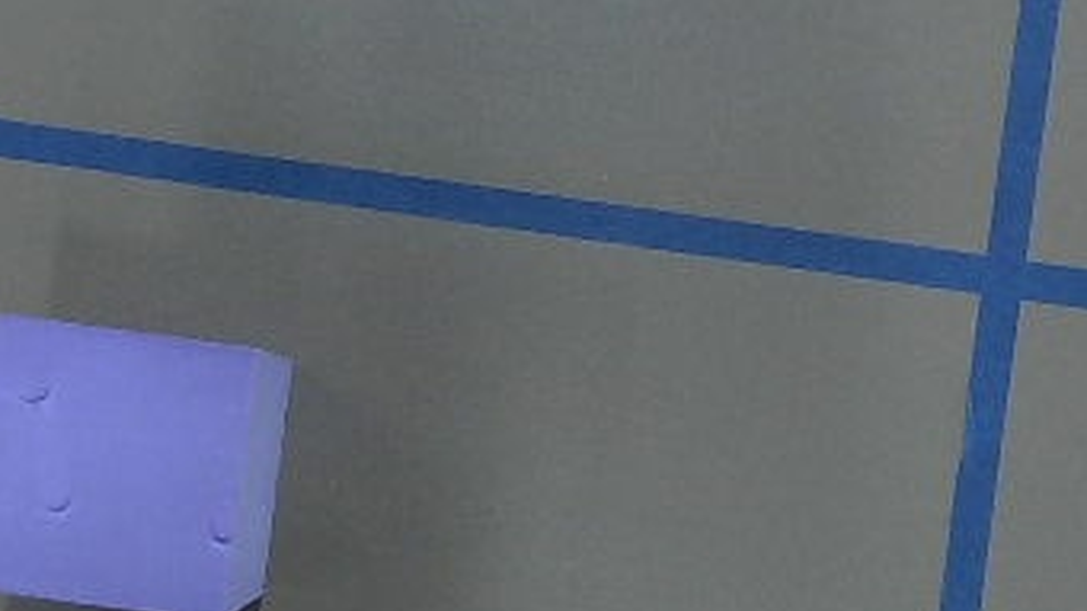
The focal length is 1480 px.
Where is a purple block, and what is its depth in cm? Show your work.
Position in the image: (123, 446)
Opposite edges: (103, 606), (141, 334)
Size in pixels = √((141 − 103)² + (606 − 334)²) = 275 px
Actual size ≈ 5.9 cm
Distance from the camera = focal length × actual size ÷ size in pixels = 1480 × 5.9 ÷ 275 = 31.8 cm
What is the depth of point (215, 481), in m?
0.320
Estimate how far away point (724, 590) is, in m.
0.371
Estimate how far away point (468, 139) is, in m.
0.383
